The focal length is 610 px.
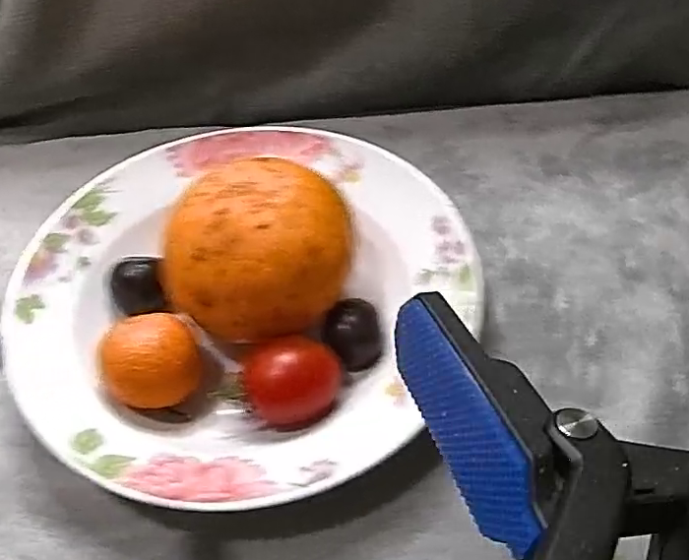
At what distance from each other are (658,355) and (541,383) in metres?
0.053

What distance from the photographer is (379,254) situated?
249 millimetres

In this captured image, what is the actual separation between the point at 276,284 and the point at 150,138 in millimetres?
175

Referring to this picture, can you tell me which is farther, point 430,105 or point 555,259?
point 430,105

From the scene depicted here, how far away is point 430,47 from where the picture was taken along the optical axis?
30.3cm

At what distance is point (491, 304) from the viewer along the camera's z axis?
24.6 centimetres

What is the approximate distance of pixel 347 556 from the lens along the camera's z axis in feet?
0.598

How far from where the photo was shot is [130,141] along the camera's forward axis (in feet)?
1.049

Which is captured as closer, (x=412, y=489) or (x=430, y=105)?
(x=412, y=489)

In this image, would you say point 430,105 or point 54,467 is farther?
point 430,105

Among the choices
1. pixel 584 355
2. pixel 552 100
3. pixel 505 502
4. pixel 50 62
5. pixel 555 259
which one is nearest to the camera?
pixel 505 502

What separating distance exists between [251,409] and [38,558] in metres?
0.091

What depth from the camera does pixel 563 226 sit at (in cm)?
26.9

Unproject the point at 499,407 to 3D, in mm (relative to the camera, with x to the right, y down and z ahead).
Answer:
(25, 20, 91)

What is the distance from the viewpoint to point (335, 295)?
20.9 cm

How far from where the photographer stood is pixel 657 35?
29.9 cm

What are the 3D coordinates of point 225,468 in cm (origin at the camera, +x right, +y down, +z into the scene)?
(-3.4, 6.1, 18.4)

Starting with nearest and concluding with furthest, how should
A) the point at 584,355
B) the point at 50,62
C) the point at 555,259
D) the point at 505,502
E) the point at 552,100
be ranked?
the point at 505,502, the point at 584,355, the point at 555,259, the point at 50,62, the point at 552,100

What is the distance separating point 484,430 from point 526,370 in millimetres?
142

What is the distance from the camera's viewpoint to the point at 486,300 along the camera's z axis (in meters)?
0.247

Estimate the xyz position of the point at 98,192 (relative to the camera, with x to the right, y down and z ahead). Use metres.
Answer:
(-0.109, -0.038, 0.253)

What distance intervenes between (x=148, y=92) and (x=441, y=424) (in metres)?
0.277

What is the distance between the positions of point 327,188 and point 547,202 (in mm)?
123
